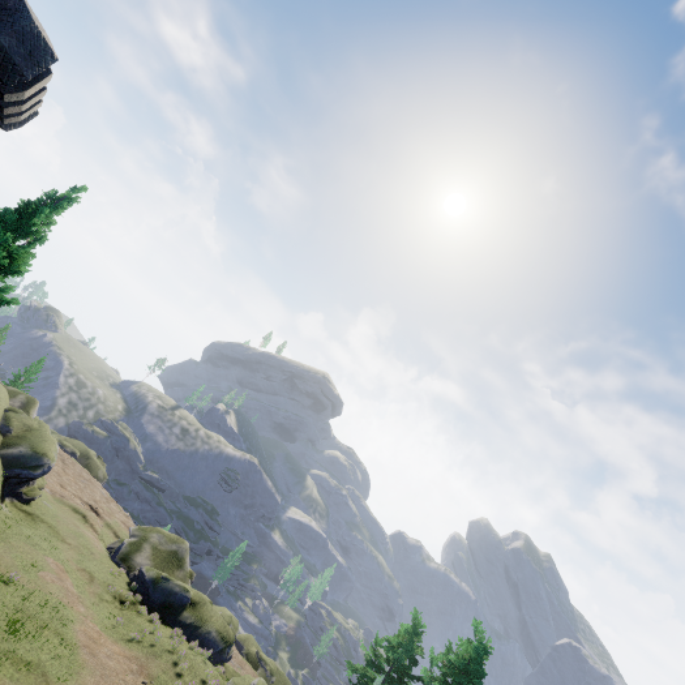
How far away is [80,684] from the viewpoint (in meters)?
22.1

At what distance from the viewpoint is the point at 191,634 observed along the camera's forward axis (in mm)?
34309

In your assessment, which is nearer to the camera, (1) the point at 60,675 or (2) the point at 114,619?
(1) the point at 60,675

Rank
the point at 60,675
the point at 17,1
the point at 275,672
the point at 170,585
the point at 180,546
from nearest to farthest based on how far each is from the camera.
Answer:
the point at 17,1 → the point at 60,675 → the point at 170,585 → the point at 180,546 → the point at 275,672

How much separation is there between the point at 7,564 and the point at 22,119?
2651 cm

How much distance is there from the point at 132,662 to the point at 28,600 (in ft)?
24.0

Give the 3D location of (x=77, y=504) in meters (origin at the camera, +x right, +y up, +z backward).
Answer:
(-32.68, -20.01, -53.90)

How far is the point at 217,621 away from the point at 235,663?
76.2 feet

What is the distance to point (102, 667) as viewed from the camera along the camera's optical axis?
2469 cm

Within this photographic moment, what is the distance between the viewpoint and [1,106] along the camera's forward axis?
16.7 metres

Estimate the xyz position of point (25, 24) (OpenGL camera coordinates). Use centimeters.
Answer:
(-928, 940, -1262)

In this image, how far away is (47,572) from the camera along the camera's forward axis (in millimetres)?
30893

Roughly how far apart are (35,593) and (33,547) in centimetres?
732

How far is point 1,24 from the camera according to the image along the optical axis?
41.1ft

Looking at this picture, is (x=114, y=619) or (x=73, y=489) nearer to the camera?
(x=114, y=619)

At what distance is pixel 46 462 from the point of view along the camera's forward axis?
138 ft

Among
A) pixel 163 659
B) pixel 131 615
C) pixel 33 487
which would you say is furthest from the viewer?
pixel 33 487

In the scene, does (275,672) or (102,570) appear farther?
(275,672)

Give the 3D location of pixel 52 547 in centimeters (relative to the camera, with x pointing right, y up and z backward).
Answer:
(-2297, -1629, -3477)

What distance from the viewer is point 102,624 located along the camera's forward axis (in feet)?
97.1

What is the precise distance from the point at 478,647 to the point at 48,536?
120ft

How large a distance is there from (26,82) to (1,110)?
10.9ft

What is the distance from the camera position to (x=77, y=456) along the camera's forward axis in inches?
2844
